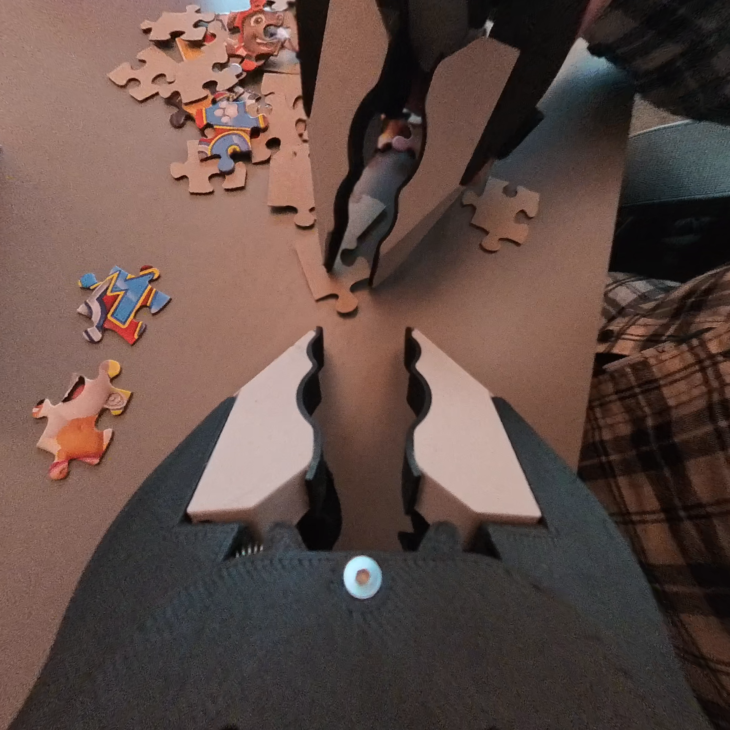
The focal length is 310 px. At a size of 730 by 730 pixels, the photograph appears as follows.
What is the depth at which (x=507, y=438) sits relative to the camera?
79 mm

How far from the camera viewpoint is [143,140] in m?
0.197

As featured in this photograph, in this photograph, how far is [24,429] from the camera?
15.3 cm

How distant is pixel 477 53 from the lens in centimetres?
10.4

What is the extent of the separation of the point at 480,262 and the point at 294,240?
0.363ft

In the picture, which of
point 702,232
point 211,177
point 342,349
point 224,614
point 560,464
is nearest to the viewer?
point 224,614

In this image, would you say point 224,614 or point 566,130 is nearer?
point 224,614

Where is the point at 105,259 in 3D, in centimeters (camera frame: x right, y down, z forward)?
(-15.0, -6.1, 17.6)

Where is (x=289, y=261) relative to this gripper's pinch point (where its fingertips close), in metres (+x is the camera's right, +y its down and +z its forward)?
(-0.044, -0.045, 0.027)

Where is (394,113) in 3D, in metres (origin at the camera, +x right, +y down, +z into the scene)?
(0.014, -0.123, 0.150)

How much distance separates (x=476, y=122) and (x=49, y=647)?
0.276m

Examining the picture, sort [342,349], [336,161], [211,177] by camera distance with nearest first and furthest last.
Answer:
[336,161] < [342,349] < [211,177]

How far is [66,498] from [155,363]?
0.073m

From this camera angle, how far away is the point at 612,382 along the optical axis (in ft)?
0.755

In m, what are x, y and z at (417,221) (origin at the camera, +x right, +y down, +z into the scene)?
(0.023, -0.064, 0.137)

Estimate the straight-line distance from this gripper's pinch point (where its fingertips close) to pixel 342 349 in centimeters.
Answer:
2.1

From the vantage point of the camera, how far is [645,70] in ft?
0.637

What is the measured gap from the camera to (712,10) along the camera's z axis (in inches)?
6.19

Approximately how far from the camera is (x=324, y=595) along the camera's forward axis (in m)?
0.047

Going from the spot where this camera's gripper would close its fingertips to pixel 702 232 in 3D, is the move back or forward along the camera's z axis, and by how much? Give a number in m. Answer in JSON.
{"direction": "forward", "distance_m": 0.241}

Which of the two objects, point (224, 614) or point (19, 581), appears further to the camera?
point (19, 581)

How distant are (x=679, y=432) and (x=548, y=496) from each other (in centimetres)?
19.2

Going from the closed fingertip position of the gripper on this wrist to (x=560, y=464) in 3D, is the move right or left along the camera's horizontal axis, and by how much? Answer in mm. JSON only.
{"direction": "right", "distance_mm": 46}

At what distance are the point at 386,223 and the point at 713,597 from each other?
0.272 metres

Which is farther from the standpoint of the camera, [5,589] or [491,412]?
[5,589]

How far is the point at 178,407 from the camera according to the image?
0.157m

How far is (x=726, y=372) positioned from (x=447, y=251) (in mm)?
169
